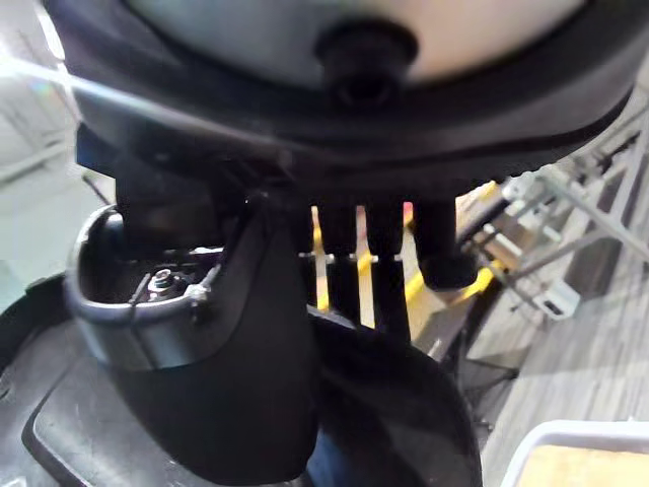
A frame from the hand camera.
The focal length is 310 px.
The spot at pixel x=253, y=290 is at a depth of 6.3 cm.
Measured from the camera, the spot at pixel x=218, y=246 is 6.7 cm away.
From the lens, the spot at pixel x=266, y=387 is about 6.7 cm away.
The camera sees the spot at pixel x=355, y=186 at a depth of 6.5 cm.
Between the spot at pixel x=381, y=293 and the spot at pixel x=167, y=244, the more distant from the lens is the spot at pixel x=381, y=293.
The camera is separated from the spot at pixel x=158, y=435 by 6.3 cm.
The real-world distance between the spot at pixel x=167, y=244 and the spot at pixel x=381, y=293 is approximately 8.4 cm.
